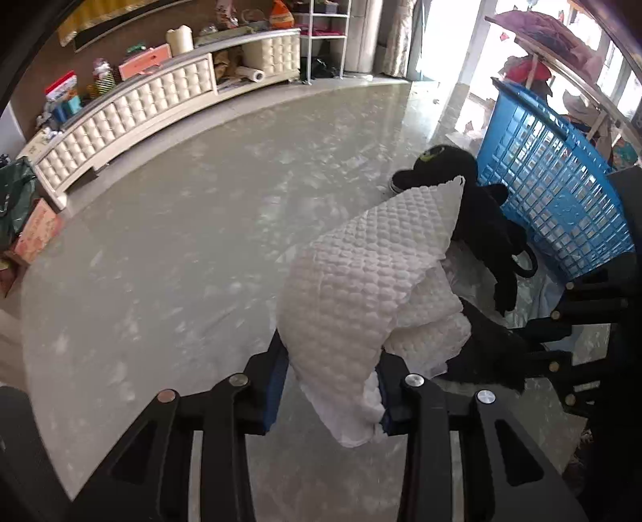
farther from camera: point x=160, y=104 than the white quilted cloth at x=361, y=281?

Yes.

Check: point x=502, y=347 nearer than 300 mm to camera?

Yes.

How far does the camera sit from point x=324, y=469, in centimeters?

11.2 cm.

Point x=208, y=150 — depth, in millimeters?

238 mm.

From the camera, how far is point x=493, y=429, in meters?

0.047 m.

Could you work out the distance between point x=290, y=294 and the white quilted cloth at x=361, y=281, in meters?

0.031 m.

